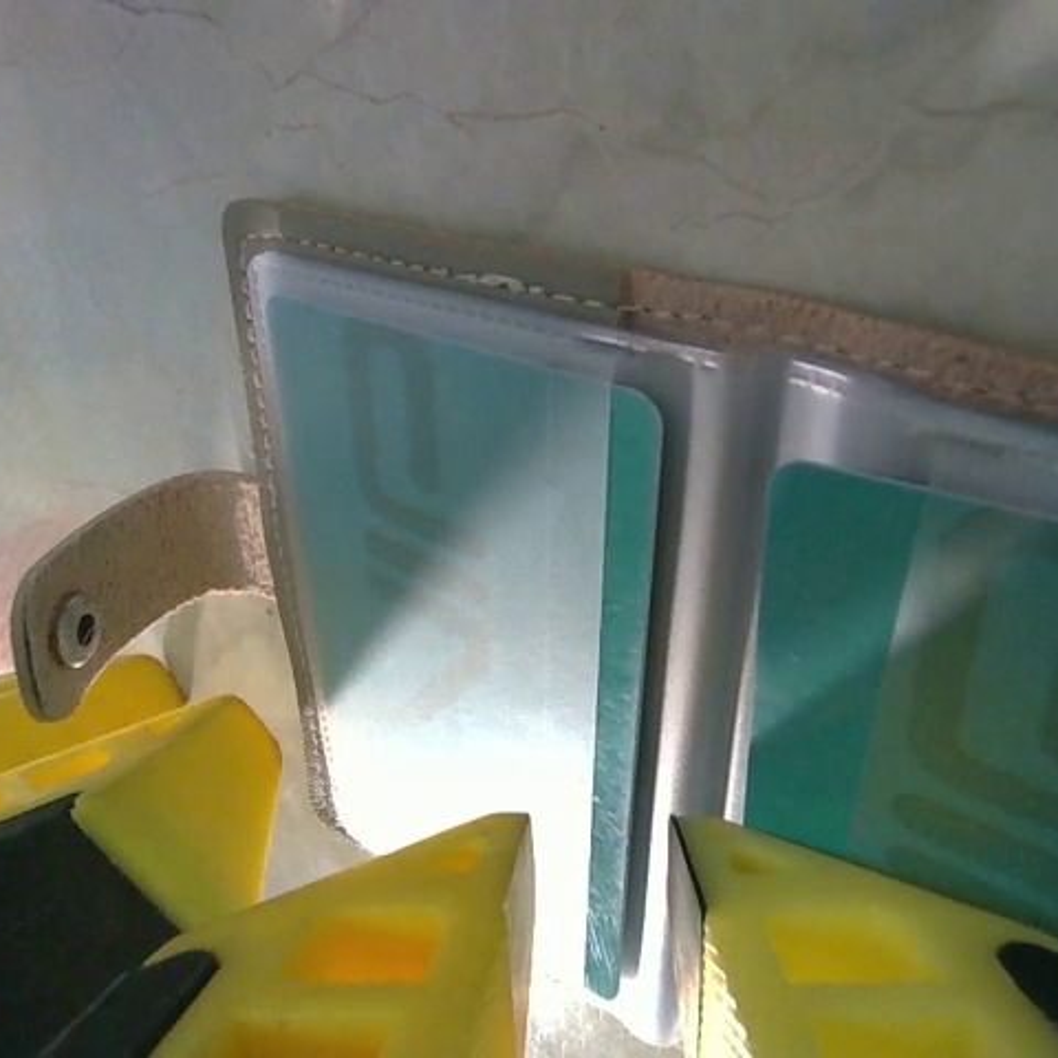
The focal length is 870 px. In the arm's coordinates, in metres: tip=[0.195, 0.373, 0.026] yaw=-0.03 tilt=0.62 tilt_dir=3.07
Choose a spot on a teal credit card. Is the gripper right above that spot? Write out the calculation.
Teal credit card: at (1037, 717)
Spot straight below the gripper: (642, 816)
Offset right in the image ≈ 0.037 m
Offset up in the image ≈ 0.030 m
Image right, in the arm's axes = (cos(yaw), sin(yaw)) = (cos(-0.03), sin(-0.03)) = (1.000, -0.030)
Image up, in the arm's axes = (-sin(yaw), cos(yaw)) = (0.030, 1.000)
Move = offset right × image right + offset up × image up = 0.037 × (1.000, -0.030) + 0.030 × (0.030, 1.000) = (0.038, 0.029) m
Goal = tip + move = (0.195, 0.373) + (0.038, 0.029) = (0.233, 0.402) m
Length of the move = √(0.038² + 0.029²) = 0.048 m
Lined up (within 0.02 m)? 0.048 ≥ 0.02, so no
